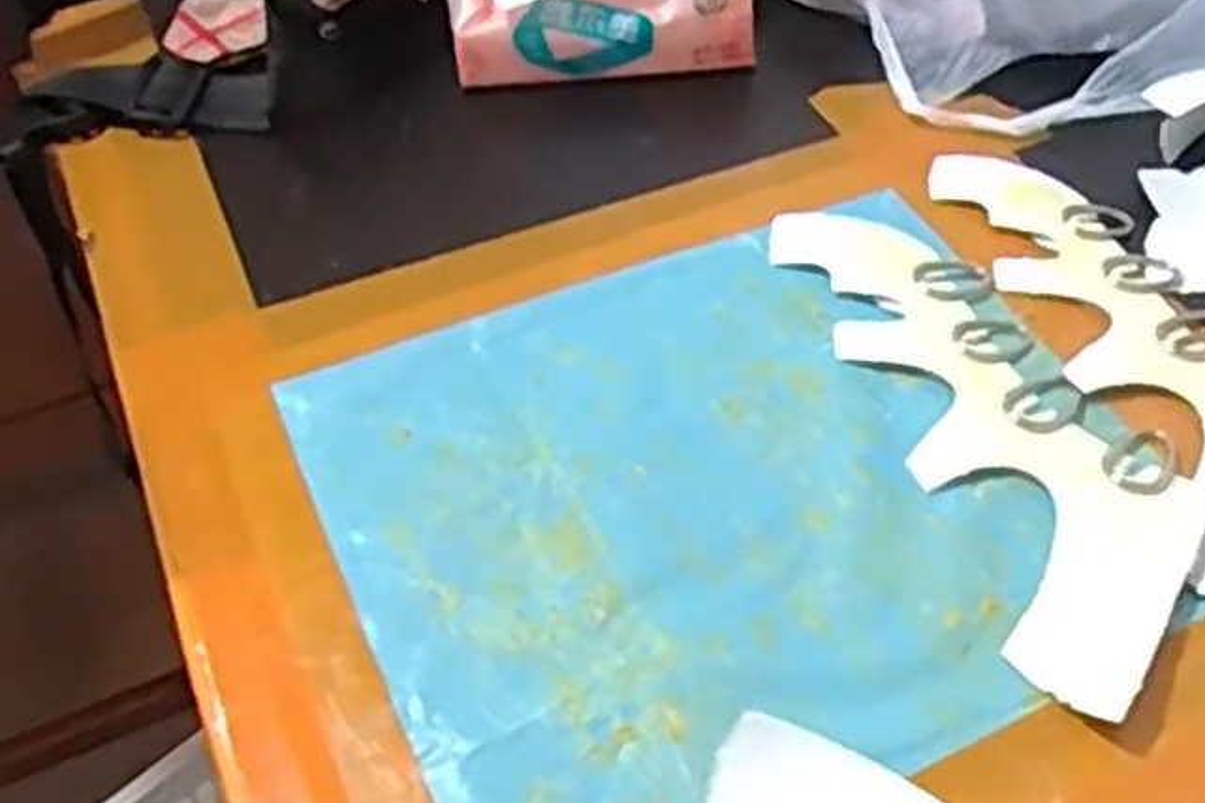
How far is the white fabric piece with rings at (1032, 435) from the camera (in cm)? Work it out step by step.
Edge pixels: (767, 237), (1163, 636)
Physical size ≈ 18.7 cm
Size in pixels = sqrt((1163 - 767)^2 + (636 - 237)^2) = 562 px
Focal length ≈ 1320 px
Depth = focal length * physical size / size in pixels = 1320 * 18.7 / 562 = 43.9 cm
